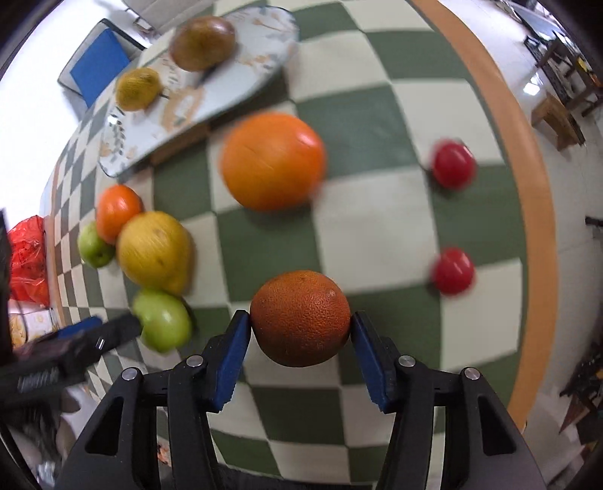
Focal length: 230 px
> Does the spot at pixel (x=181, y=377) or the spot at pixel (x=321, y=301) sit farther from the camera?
spot at pixel (x=321, y=301)
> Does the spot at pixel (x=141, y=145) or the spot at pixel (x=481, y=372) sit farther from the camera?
spot at pixel (x=141, y=145)
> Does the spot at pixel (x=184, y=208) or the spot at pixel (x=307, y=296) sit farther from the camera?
spot at pixel (x=184, y=208)
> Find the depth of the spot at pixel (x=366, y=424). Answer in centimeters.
15.1
